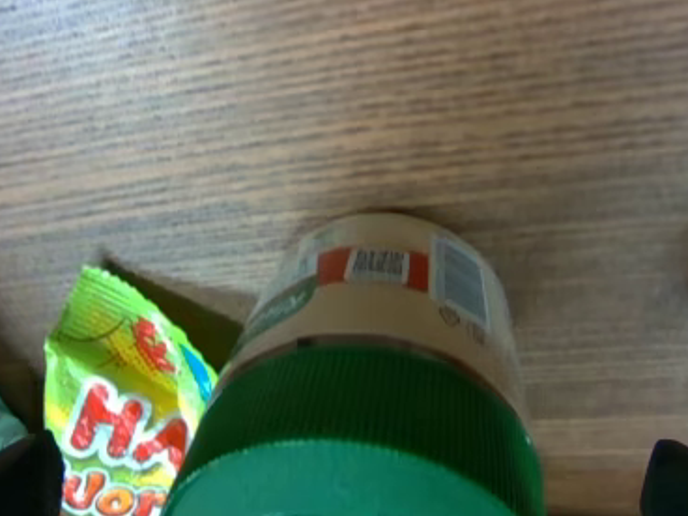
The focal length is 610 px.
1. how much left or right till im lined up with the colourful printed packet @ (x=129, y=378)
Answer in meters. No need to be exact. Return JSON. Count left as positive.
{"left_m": 0.06}
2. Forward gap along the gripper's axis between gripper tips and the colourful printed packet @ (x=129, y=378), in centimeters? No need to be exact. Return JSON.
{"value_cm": 7}
